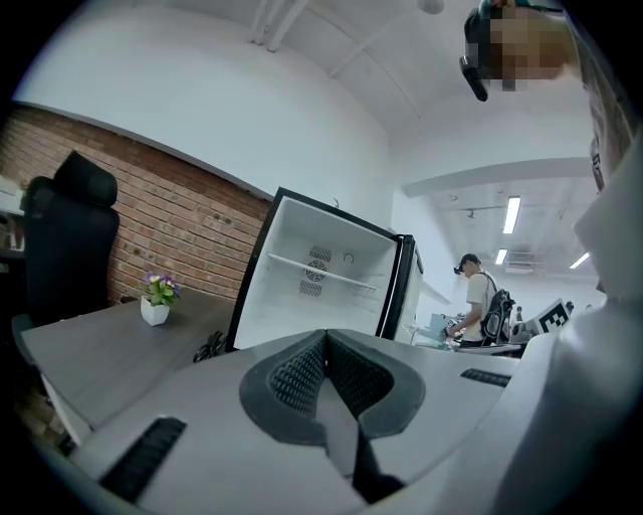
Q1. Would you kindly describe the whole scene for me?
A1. This is a wide, fisheye-style view of an indoor space with white walls, a brick section and a high ceiling. A dark gripper is in the foreground, with an open, empty fridge-like compartment beyond it and a table holding a small potted plant to the left. One person stands in the background wearing a cap and a backpack, and another person is partly visible at the upper right.

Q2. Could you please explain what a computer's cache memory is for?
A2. It keeps frequently used data close to the processor so that it can be accessed more quickly.

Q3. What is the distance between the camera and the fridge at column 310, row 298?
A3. 22.7in

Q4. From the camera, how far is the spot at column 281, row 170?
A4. 33.8in

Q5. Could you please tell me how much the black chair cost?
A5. Sorry, I can't tell from the photo.

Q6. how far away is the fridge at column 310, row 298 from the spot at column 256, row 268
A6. 11.4in

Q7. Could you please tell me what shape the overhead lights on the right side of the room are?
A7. They are long, narrow rectangles.

